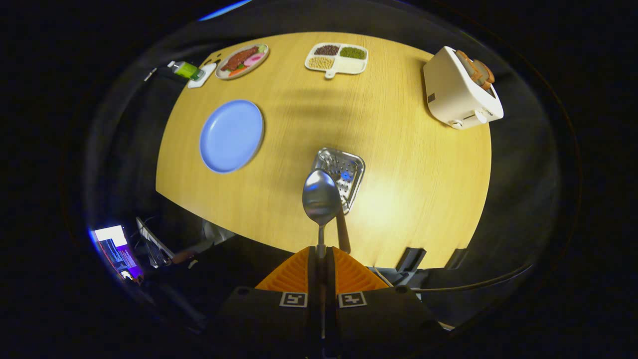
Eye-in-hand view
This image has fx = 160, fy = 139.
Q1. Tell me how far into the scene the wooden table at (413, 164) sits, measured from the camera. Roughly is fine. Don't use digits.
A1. Twelve inches

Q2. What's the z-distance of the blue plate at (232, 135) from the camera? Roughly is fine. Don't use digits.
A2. Fourteen inches

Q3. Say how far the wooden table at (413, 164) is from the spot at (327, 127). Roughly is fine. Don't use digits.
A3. Eight inches

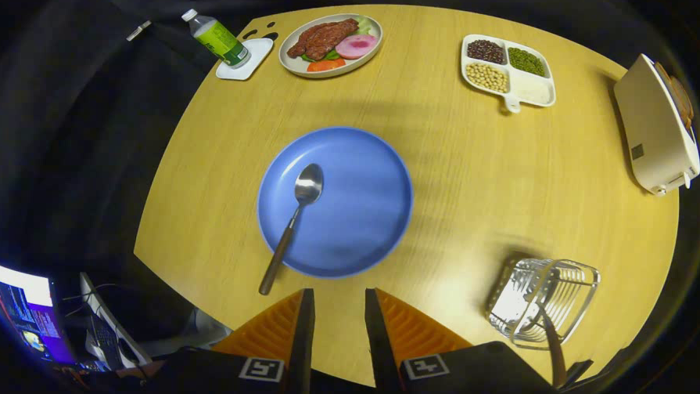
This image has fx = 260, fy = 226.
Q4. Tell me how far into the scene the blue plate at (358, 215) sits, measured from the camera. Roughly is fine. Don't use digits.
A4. Thirteen inches

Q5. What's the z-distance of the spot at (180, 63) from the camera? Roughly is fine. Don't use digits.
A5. Twenty-seven inches

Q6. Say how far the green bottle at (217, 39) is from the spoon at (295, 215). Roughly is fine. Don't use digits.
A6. Eighteen inches

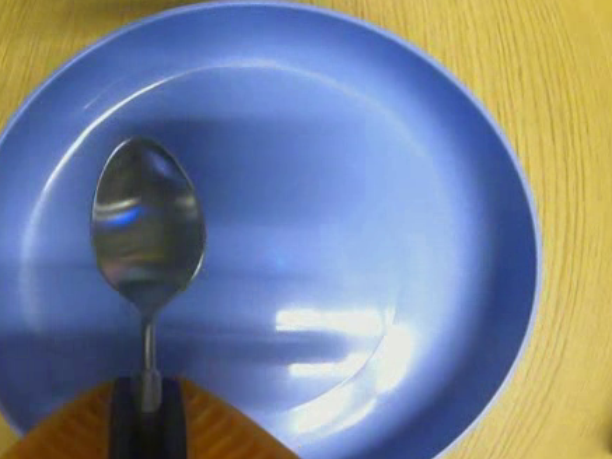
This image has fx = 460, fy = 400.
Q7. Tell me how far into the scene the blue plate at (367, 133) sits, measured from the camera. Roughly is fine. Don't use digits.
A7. Seven inches

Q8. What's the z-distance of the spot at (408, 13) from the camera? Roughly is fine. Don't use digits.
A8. Seven inches

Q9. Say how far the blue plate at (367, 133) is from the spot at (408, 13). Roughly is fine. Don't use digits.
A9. Three inches

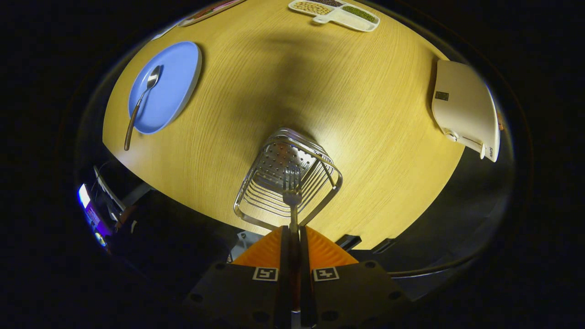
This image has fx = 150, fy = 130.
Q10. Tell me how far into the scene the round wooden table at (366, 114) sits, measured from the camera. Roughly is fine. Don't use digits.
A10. Seven inches

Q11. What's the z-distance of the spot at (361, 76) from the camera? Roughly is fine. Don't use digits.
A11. Six inches

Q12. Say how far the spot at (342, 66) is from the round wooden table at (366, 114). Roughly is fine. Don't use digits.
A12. Three inches

